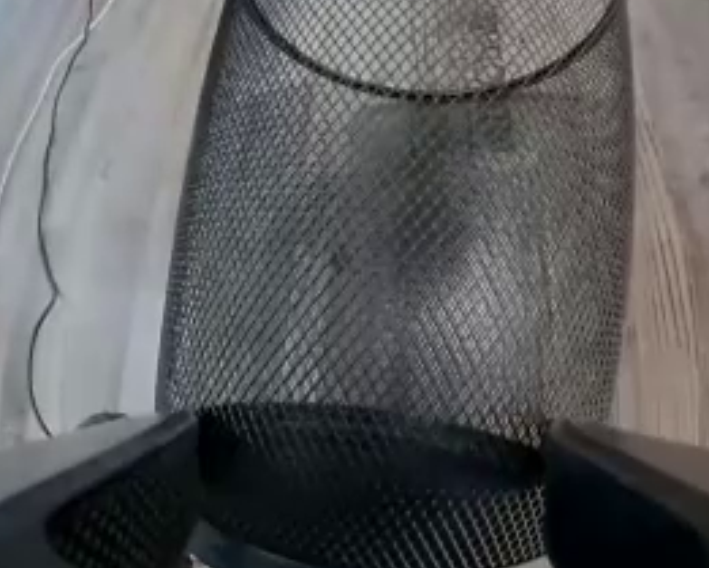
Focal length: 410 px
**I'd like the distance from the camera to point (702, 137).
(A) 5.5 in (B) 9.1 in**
B

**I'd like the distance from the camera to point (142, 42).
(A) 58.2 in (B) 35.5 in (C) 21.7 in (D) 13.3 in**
C

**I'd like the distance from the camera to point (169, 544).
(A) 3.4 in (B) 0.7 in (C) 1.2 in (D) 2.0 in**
A

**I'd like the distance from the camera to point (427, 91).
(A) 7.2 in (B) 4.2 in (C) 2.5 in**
B

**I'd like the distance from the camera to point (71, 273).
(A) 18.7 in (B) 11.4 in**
A

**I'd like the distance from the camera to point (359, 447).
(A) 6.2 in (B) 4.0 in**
B

